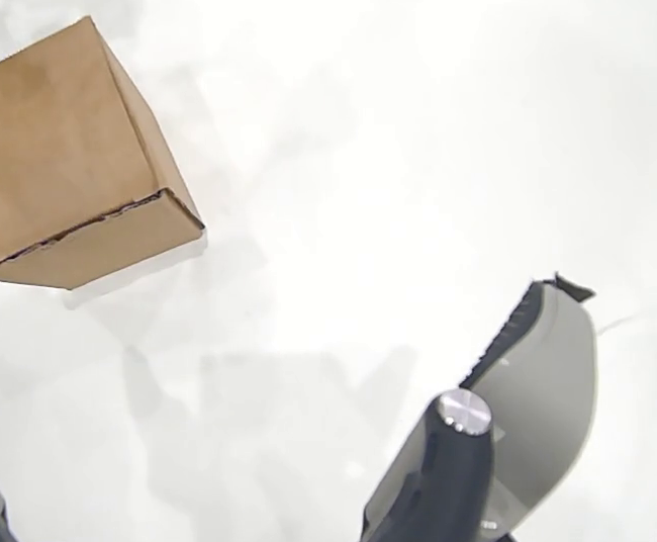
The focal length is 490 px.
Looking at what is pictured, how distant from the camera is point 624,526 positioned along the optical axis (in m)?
0.25

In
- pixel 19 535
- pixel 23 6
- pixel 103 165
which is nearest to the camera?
pixel 103 165

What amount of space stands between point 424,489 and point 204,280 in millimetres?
190

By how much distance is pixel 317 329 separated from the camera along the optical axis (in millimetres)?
246

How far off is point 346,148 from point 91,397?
0.19 m

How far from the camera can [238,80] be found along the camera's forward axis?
0.26m

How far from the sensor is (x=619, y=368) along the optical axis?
256 millimetres

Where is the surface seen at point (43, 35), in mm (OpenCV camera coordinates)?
(-166, -139, 250)

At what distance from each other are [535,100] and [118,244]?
21.8 centimetres

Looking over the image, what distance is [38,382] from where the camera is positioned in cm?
23.1

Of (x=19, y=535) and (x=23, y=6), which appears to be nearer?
(x=19, y=535)

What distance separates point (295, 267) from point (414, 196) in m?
0.07

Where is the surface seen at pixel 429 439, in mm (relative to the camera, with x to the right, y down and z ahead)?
(14, 26, 79)

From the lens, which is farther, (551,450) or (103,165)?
(103,165)

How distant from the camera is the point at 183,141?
24.9cm

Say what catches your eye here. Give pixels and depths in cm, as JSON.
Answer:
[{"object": "carton", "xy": [57, 158], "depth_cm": 16.3}]

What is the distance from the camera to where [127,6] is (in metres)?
0.26

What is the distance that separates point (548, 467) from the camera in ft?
0.27
